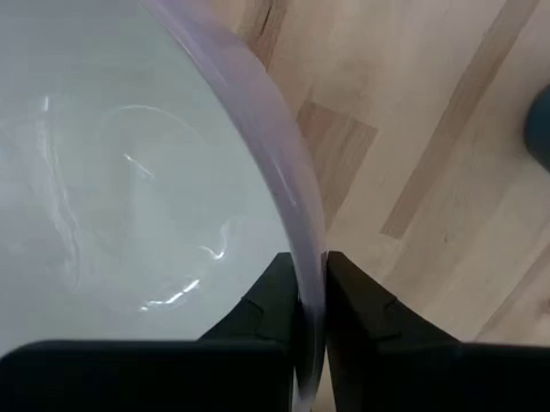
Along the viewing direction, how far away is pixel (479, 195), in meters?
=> 0.221 m.
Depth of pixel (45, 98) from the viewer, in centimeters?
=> 14.3 cm.
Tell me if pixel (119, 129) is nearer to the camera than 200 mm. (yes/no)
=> Yes.
